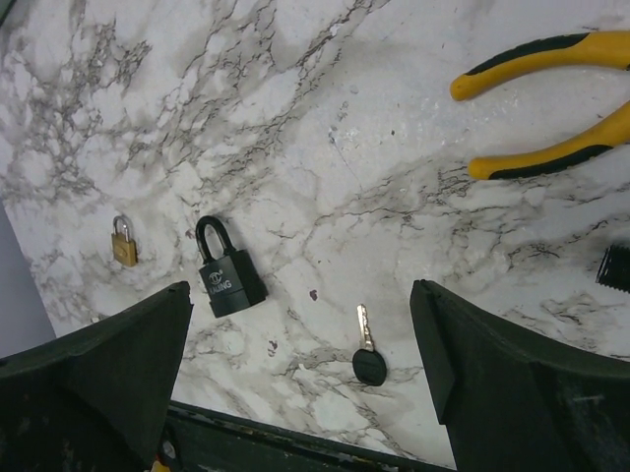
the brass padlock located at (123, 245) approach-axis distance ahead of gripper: 19.9 cm.
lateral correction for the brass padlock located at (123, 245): Left.
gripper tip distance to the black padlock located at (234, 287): 18.5 cm.
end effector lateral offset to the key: Right by 4.4 cm.
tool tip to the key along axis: 3.4 cm.
